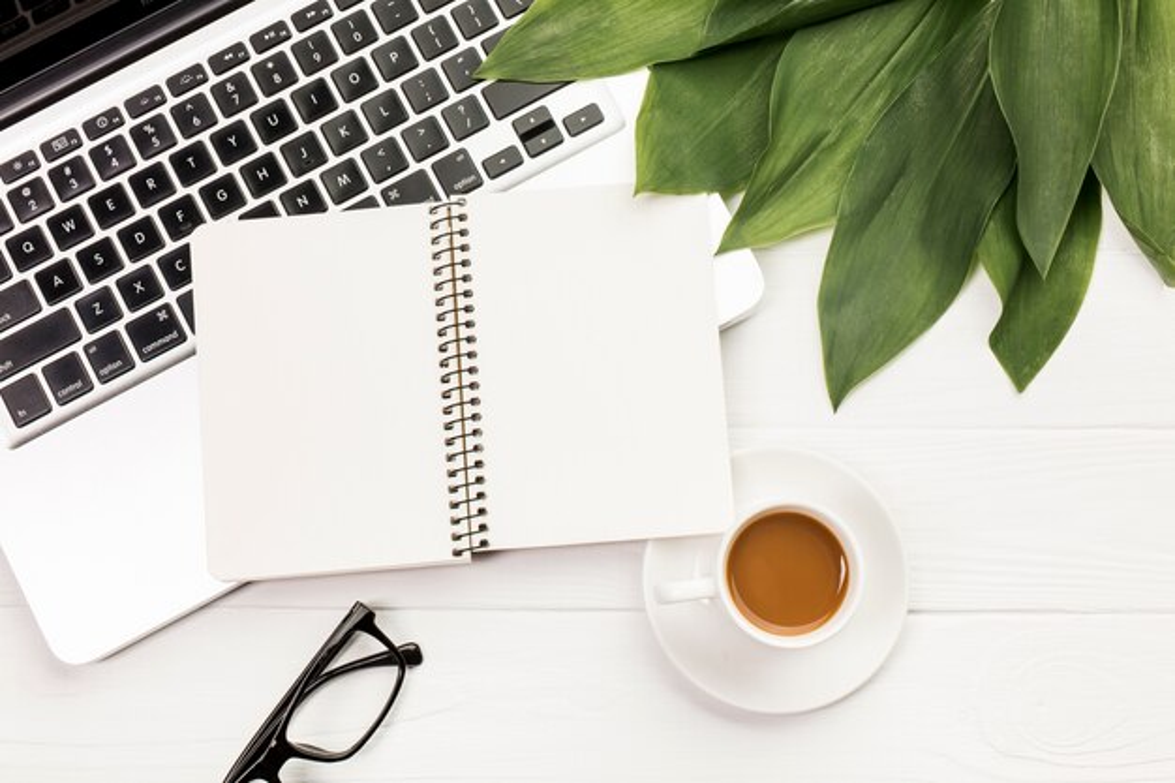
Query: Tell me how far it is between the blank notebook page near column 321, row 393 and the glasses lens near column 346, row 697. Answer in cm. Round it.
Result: approximately 14 cm
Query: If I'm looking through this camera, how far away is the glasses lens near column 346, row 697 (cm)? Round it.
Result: approximately 68 cm
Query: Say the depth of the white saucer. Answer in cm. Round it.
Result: approximately 66 cm
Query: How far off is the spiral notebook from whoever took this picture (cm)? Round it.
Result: approximately 64 cm
